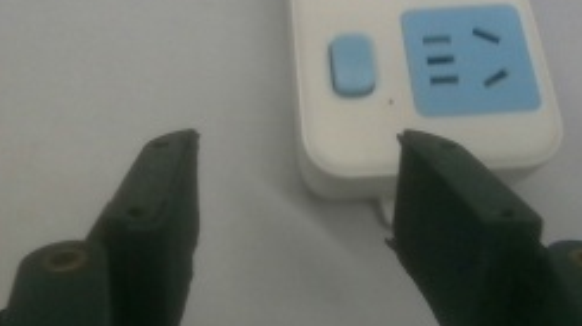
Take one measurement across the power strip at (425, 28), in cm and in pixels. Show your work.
Actual size ~ 7.1 cm
Edge pixels: (292, 38), (536, 21)
Apparent size = sqrt((536 - 292)**2 + (38 - 21)**2) = 245 px
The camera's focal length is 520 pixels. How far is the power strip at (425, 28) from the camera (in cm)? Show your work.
Depth = focal length * actual size / apparent size = 520 * 7.1 / 245 = 15.1 cm
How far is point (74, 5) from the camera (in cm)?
19.5
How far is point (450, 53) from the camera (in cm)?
14.7
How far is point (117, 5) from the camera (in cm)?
19.4
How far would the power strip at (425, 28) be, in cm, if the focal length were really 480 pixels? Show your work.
Depth = focal length * actual size / apparent size = 480 * 7.1 / 245 = 13.9 cm
